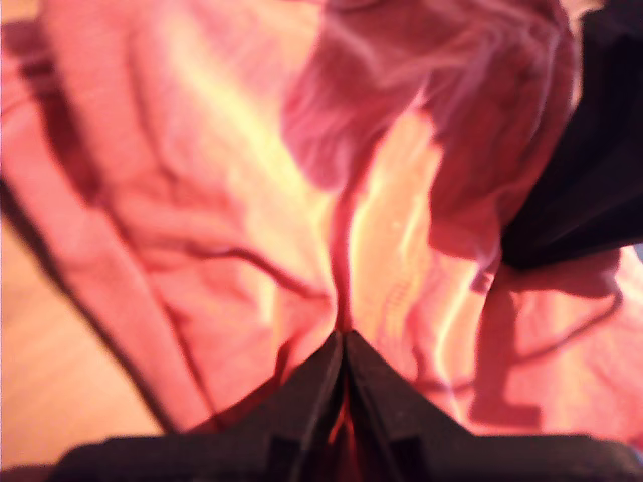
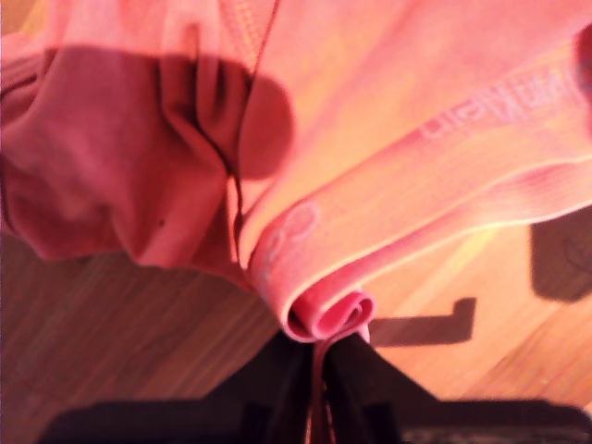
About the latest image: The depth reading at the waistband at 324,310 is ninety-five millimetres.
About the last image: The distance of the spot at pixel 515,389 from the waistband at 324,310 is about one hundred nine millimetres.
